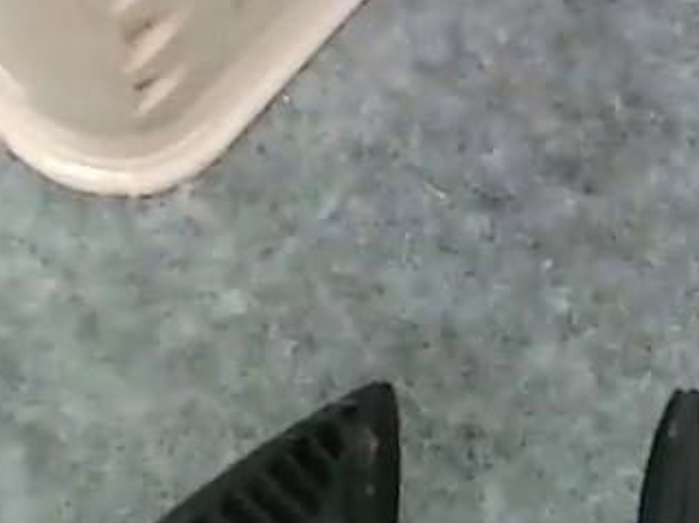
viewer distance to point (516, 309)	15.4 cm
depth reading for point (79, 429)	14.3 cm
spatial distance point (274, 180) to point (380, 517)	5.6 cm
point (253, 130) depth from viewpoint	15.4 cm
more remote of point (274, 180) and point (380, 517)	point (274, 180)
